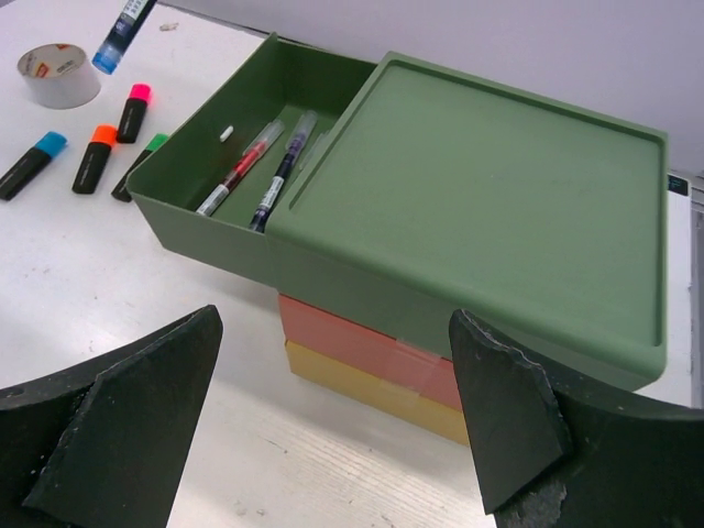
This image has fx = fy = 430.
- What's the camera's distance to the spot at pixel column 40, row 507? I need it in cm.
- Somewhere near 6.8 centimeters.
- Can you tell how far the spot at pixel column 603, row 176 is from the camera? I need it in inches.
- Around 10.1 inches.
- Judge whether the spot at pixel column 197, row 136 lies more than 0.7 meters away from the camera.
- No.
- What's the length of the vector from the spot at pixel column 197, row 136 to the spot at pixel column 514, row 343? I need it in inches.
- 10.0 inches or so.
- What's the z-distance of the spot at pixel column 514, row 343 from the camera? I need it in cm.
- 11.1 centimeters, roughly.
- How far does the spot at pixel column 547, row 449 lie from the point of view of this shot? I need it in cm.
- Close to 7.7 centimeters.
